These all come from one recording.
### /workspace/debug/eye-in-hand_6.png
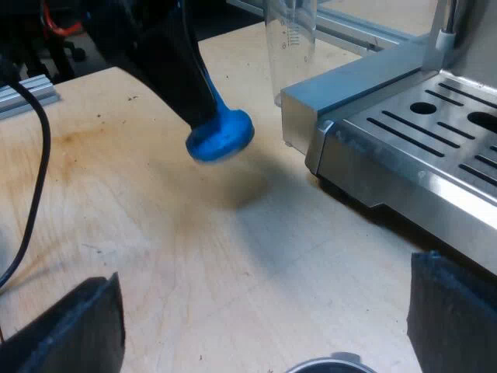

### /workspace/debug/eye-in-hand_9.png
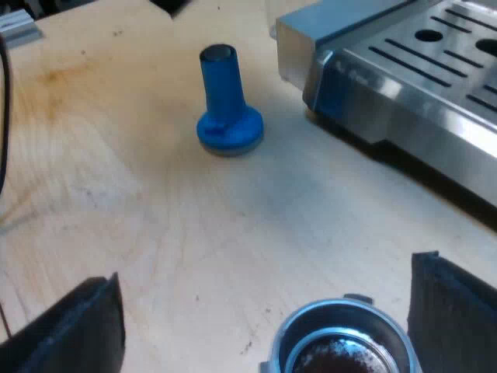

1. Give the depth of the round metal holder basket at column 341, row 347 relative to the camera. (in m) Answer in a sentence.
It's roughly 0.213 m from the lens.
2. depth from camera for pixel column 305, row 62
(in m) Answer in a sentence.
I'd estimate 0.377 m.
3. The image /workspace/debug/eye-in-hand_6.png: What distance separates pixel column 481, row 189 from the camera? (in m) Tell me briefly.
Depth: 0.280 m.
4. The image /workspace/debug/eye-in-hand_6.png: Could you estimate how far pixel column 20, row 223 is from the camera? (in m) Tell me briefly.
0.377 m or so.
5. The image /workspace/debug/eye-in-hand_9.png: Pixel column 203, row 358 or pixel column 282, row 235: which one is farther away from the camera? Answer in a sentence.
The farther one is pixel column 282, row 235.
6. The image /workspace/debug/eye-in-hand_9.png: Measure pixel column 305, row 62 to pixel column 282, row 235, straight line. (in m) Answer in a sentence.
The distance is about 0.157 m.
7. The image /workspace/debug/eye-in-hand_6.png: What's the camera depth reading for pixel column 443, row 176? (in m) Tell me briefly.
Maybe 0.293 m.
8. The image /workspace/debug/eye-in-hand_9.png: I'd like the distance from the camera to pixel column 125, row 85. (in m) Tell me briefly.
0.430 m or so.
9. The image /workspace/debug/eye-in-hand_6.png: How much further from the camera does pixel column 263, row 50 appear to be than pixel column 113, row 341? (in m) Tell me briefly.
About 0.520 m.
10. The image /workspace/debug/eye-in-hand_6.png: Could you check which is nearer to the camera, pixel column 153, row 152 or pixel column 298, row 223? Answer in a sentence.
Pixel column 298, row 223 is closer to the camera.
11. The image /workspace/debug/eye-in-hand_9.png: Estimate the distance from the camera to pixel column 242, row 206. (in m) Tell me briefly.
0.312 m.
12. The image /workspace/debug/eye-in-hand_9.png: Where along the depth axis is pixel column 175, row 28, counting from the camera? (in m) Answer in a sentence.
I'd estimate 0.504 m.
